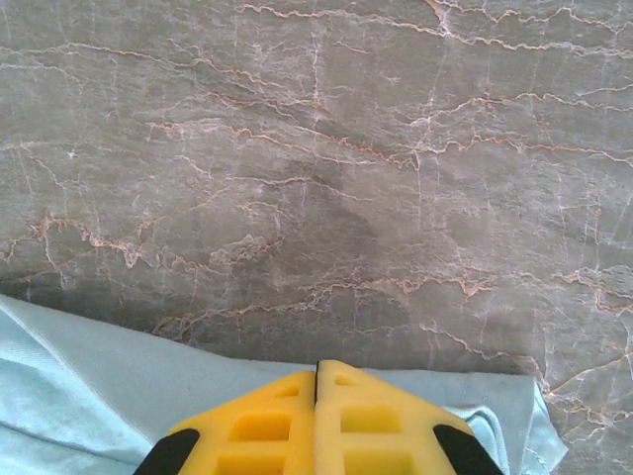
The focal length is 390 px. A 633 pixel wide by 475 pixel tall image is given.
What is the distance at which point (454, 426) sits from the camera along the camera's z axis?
63 mm

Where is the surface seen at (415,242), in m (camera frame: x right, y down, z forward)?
(0.038, 0.002, 0.142)

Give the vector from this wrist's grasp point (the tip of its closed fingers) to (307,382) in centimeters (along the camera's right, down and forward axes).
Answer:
(-0.2, -0.5, -1.2)

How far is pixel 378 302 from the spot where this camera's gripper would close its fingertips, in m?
0.057

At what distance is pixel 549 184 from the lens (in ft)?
0.460

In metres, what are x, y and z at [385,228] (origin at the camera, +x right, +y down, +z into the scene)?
(0.027, -0.004, 0.141)

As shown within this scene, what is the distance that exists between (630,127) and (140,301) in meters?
0.188

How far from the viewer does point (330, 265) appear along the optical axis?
0.142 m

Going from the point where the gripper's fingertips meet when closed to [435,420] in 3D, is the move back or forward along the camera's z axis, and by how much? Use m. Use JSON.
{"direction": "back", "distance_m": 0.028}

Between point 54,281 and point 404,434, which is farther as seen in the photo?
point 54,281

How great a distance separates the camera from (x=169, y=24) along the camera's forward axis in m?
0.130

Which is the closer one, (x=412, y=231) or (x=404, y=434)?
(x=404, y=434)

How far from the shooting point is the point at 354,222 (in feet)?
0.460

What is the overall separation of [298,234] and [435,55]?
3.08 inches

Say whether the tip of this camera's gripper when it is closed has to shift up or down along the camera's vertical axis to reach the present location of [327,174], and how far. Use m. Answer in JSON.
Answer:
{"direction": "up", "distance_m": 0.057}

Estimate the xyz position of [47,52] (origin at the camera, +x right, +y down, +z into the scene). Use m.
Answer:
(-0.089, -0.063, 0.131)

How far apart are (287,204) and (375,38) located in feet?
0.212

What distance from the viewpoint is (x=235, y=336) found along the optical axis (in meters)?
0.145

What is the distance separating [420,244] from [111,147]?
11.5 centimetres

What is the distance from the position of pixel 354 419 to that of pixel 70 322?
0.363 ft

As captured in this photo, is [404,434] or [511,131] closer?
[404,434]

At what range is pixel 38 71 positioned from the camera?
0.131 meters

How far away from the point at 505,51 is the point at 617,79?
4.1cm

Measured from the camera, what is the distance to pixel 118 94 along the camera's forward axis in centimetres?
13.3

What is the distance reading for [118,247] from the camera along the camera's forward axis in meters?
0.140
